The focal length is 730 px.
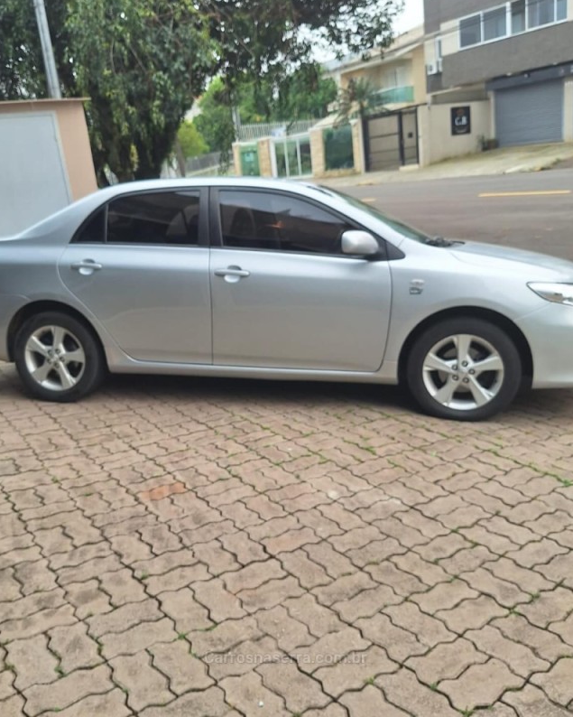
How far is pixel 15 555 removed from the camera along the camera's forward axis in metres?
3.21

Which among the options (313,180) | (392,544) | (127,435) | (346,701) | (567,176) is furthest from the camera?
(313,180)

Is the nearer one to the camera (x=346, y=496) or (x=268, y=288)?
(x=346, y=496)

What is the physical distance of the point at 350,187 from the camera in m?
32.8

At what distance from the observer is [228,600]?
2.86 m

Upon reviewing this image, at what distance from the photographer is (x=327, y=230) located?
4849 mm

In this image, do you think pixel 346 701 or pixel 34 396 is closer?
pixel 346 701

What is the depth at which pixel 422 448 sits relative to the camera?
13.9 feet

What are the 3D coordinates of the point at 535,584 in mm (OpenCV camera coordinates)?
(989, 898, 2917)

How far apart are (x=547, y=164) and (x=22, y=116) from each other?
2312cm

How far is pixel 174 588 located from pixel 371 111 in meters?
43.0

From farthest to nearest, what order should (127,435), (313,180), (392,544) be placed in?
(313,180) > (127,435) > (392,544)

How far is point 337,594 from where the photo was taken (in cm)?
289

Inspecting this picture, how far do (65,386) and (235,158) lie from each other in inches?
1938

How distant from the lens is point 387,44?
1361 cm

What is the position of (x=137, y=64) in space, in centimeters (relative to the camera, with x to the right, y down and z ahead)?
(-193, -381, 952)

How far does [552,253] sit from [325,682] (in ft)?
27.3

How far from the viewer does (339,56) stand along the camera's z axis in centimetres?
1329

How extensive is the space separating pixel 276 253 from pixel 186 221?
2.26 ft

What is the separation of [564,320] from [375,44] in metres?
10.7

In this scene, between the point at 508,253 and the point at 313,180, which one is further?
the point at 313,180

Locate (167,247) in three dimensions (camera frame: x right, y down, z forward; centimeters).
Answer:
(-82, -76, 504)

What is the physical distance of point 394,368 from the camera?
4.79 metres
